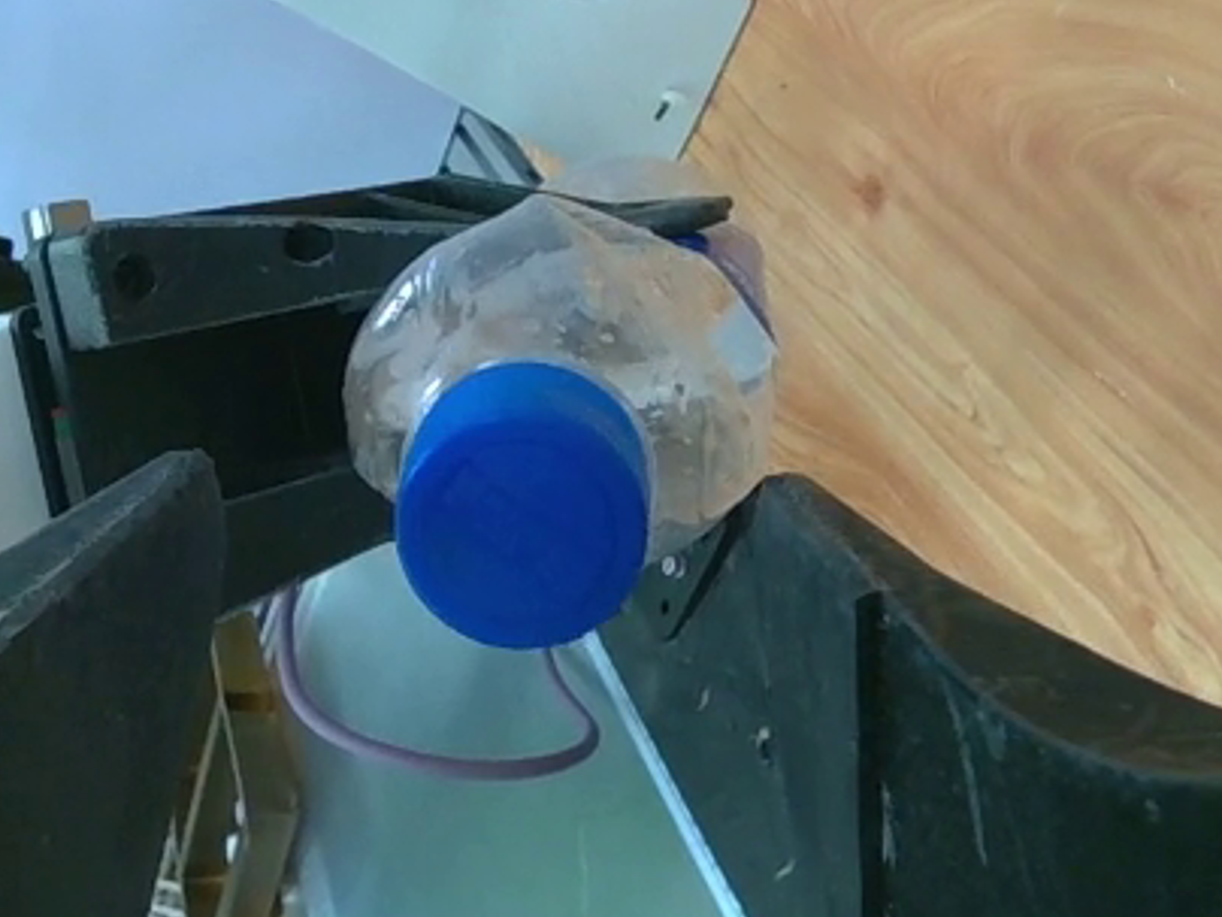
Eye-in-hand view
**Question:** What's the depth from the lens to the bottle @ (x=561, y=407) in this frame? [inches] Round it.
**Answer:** 6 inches

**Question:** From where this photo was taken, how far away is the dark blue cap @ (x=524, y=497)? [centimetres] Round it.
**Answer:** 15 centimetres

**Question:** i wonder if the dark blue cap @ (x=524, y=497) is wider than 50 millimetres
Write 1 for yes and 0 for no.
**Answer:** 0

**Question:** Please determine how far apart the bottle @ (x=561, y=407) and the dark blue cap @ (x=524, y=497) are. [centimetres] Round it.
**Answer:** 1 centimetre

